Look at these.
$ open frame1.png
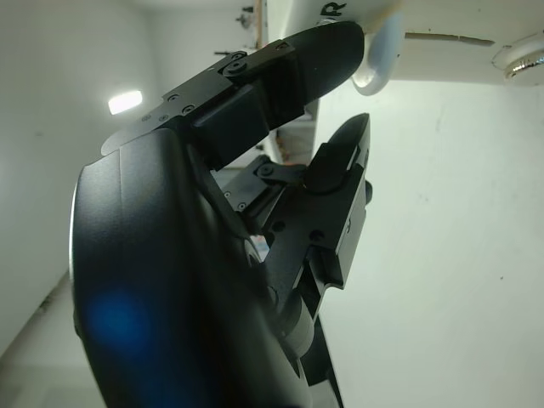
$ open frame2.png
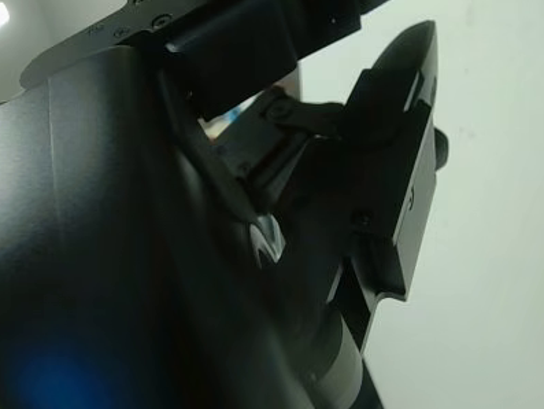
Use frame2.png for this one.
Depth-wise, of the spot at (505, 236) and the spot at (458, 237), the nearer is the spot at (505, 236).
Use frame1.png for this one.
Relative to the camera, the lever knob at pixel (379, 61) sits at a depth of 9.1 cm.
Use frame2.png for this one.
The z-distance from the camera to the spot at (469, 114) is 22.1 cm.
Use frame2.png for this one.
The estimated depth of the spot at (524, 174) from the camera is 19.7 cm.
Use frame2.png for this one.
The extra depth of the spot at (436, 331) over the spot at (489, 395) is 4.8 cm.
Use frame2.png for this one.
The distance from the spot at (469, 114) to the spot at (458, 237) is 8.9 cm.
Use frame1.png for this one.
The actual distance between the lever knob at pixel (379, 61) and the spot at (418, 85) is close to 21.1 cm.
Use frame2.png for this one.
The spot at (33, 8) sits 330.0 cm from the camera.
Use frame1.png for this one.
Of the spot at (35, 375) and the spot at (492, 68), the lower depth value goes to the spot at (492, 68).
